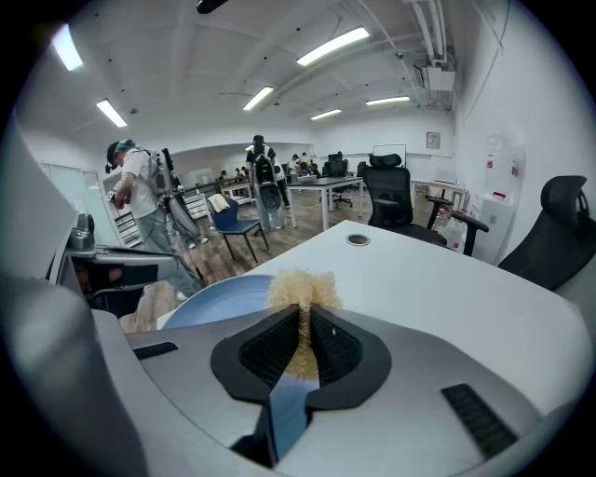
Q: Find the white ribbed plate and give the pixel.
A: I can't tell, because I don't see any white ribbed plate.
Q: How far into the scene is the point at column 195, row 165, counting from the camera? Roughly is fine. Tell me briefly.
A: I'd estimate 12 feet.
